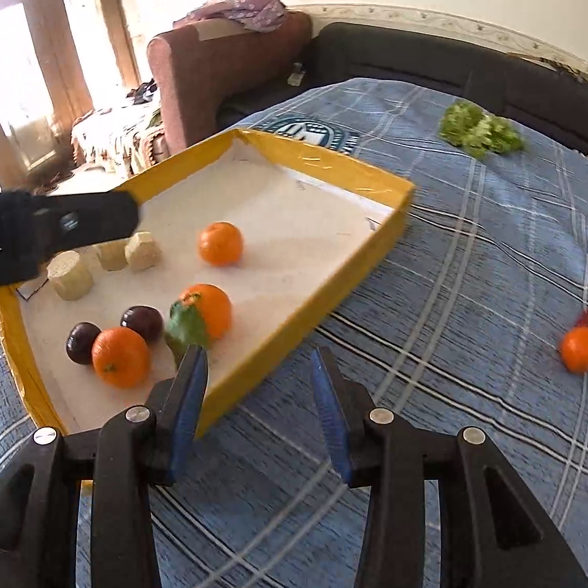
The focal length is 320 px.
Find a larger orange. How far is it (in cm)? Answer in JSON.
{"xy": [210, 301], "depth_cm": 19.3}
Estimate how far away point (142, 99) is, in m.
2.07
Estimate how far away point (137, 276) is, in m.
0.26
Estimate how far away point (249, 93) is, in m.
1.33
